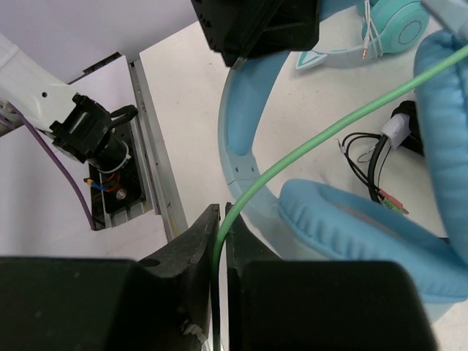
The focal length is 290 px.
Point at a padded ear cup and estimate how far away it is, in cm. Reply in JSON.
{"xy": [400, 20], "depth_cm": 38.0}
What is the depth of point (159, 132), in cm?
52.3
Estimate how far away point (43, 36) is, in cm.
58.9
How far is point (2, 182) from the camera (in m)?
0.597
